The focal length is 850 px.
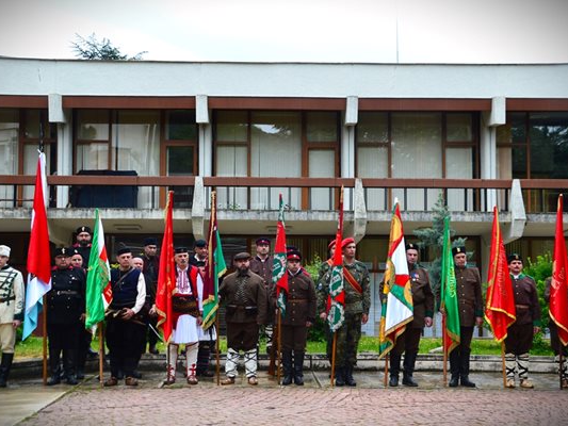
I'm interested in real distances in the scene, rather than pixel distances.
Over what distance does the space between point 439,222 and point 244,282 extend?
759 centimetres

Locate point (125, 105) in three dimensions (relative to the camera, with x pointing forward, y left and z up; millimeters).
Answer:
(22992, 4313, 2909)

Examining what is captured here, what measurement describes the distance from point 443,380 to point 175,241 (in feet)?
40.9

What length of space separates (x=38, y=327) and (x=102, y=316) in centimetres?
1006

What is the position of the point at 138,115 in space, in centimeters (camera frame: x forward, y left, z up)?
(2420, 417, 279)

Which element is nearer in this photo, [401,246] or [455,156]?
[401,246]

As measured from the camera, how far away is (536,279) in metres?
16.1

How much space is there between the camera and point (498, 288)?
41.4 feet

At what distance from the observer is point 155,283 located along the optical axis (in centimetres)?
1379

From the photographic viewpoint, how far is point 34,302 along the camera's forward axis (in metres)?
12.1

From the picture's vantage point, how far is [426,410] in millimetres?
10070

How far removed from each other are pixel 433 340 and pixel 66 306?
343 inches

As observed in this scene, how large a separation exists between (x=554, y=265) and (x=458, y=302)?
61.1 inches

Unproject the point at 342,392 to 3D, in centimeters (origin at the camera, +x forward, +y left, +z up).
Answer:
(1152, -79, -244)

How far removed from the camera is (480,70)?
76.4 ft

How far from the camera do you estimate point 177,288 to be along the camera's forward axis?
12574 millimetres

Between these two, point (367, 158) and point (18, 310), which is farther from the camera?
point (367, 158)

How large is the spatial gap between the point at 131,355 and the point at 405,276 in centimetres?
416

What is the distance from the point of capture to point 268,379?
1280cm

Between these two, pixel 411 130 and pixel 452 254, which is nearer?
pixel 452 254

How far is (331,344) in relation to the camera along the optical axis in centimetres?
1267
